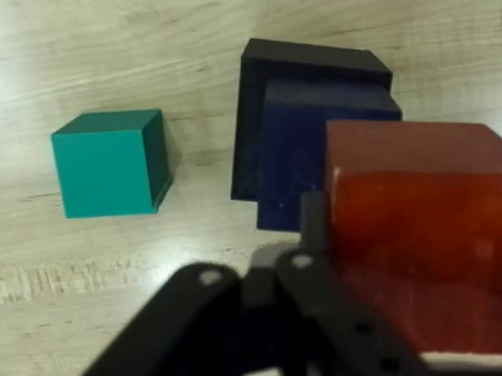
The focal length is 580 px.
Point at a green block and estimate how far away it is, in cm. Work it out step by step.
Location: (103, 173)
Endpoints: (108, 112), (114, 216)
Size in the image = √((114 - 108)² + (216 - 112)²) = 104 px
True size ≈ 5.6 cm
Distance from the camera = focal length · true size / size in the image = 580 · 5.6 / 104 = 31.2 cm
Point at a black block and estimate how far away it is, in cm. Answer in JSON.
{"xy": [316, 55], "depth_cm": 27.5}
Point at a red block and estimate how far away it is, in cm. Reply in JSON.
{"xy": [430, 197], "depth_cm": 13.9}
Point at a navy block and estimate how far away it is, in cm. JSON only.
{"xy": [293, 152], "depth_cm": 21.0}
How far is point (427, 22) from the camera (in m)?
0.31
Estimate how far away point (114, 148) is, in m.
0.28
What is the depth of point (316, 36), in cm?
31.3
